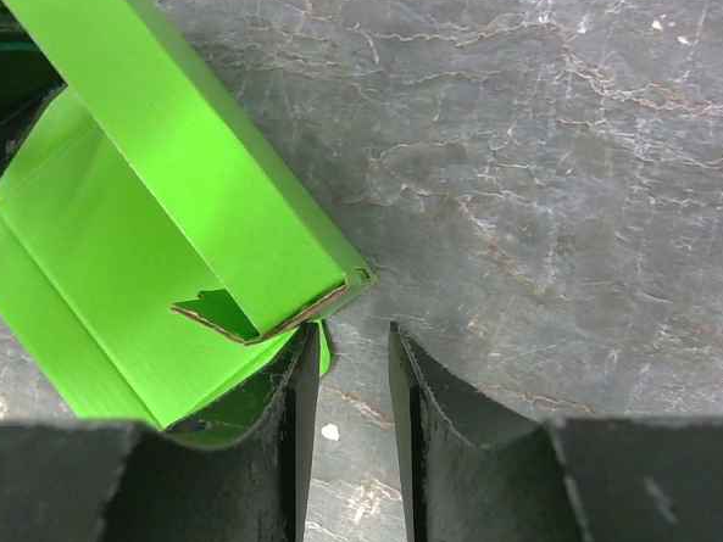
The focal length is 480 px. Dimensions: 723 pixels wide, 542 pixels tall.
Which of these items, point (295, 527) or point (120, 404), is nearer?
point (295, 527)

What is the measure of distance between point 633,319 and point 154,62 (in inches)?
6.87

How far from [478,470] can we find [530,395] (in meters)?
0.146

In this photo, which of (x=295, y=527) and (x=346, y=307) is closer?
(x=295, y=527)

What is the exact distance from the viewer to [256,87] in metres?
0.187

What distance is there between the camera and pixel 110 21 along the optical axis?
11.1cm

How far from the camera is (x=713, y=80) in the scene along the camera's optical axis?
16.7 centimetres

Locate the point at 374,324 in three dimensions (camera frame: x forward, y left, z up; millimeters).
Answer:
(186, -5, -21)

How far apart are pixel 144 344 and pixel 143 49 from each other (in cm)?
11.2

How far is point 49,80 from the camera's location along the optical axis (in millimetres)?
147

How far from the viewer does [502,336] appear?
0.591 feet

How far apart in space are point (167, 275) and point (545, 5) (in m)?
0.171

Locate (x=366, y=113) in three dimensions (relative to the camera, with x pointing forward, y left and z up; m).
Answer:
(0.182, -0.002, 0.060)

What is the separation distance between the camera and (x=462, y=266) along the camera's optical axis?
0.181m

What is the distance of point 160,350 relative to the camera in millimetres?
180

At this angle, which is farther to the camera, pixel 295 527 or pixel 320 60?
pixel 320 60

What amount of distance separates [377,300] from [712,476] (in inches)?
6.08

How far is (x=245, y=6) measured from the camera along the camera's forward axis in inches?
7.33

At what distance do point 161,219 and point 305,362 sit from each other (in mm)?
100

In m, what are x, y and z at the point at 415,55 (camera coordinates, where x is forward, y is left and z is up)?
(0.179, -0.020, 0.081)

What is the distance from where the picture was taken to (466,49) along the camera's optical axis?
177 millimetres
